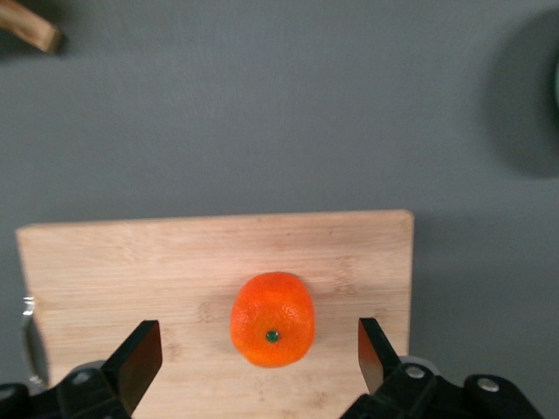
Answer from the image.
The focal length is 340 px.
[request] Find the distance between pixel (531, 101) and the camera.
[reply] ~27.9 cm
[request] What's the depth to pixel (396, 173)?
[reply] ~28.9 cm
[request] How far is pixel (111, 232) from where the picture was taken?
[reply] ~28.2 cm
[request] Depth of pixel (335, 201) from the viewer?
[reply] ~29.2 cm
